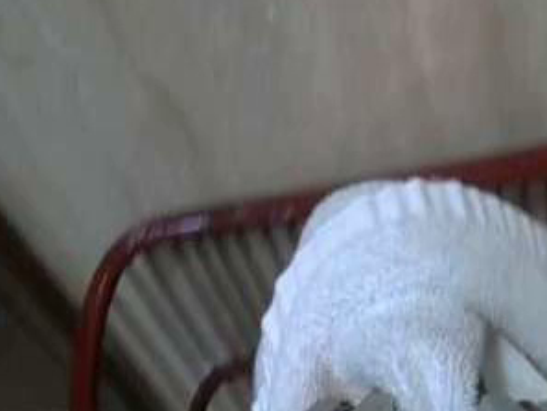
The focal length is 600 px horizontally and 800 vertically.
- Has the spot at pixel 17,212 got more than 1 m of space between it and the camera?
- No
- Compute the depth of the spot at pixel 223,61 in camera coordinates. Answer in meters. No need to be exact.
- About 0.39 m from the camera.
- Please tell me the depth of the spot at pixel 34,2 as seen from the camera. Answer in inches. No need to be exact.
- 15 in or so.
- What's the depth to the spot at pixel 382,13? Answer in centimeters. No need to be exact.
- It's roughly 35 cm from the lens.
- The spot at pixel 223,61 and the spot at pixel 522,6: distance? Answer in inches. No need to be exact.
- About 7 in.
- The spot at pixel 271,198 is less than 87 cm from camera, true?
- Yes
